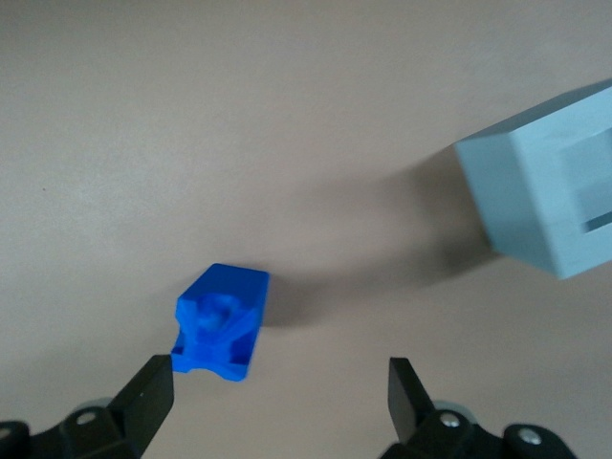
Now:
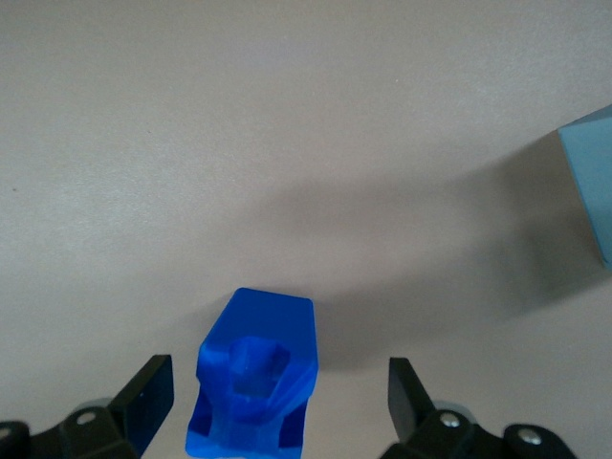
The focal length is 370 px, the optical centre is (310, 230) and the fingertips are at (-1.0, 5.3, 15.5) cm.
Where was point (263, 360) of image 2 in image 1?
[222, 309]
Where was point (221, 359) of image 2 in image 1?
[191, 305]
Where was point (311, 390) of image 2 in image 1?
[254, 328]
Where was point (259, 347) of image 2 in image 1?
[220, 301]
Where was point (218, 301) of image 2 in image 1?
[197, 273]
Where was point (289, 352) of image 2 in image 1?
[240, 302]
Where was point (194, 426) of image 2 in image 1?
[174, 352]
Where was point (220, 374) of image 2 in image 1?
[190, 316]
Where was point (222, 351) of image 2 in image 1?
[192, 300]
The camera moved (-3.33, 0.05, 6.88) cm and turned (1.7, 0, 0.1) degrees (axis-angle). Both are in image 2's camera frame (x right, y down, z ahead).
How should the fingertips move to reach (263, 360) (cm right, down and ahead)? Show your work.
In image 1: (222, 309)
Lens distortion: small
Corrected for the turn = (222, 309) rotated by (-1.7, 0, -0.1) degrees = (222, 321)
Shift in x = 222 − 263 = -41 px
Pixels from centre = 222 − 310 = -88 px
Depth = (focal length × move right − pixels from centre × move ahead) / shift = (370 × (-3.33) − (-88) × 6.88) / (-41) = (-1232.1 − (-605.44)) / (-41) = -626.66 / (-41) = 15.3 cm
Right of the camera = (x − centre x) × depth / focal length = (263 − 310) × 15.3 / 370 = -1.9 cm
Down from the camera = (y − centre y) × depth / focal length = (360 − 230) × 15.3 / 370 = 5.4 cm
Offset = (right, down, depth) − fingertips = (-1.9, 5.4, 15.3) − (-1.0, 5.3, 15.5) = (-0.9, 0.1, -0.2) cm
Would the fingertips close on that exact spot? yes
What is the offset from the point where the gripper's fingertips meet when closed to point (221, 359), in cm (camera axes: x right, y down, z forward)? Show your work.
In image 1: (191, 305)
Lens distortion: small
Corrected for the turn = (191, 305) rotated by (-1.7, 0, -0.1) degrees = (190, 317)
Shift in y = 317 − 359 = -42 px
Pixels from centre = 317 − 230 = 87 px
Depth = (focal length × move down − pixels from centre × move ahead) / shift = (370 × 0.05 − 87 × 6.88) / (-42) = (18.5 − 598.56) / (-42) = -580.06 / (-42) = 13.8 cm
Right of the camera = (x − centre x) × depth / focal length = (221 − 310) × 13.8 / 370 = -3.3 cm
Down from the camera = (y − centre y) × depth / focal length = (359 − 230) × 13.8 / 370 = 4.8 cm
Offset = (right, down, depth) − fingertips = (-3.3, 4.8, 13.8) − (-1.0, 5.3, 15.5) = (-2.3, -0.5, -1.7) cm
Would the fingertips close on that exact spot? maybe
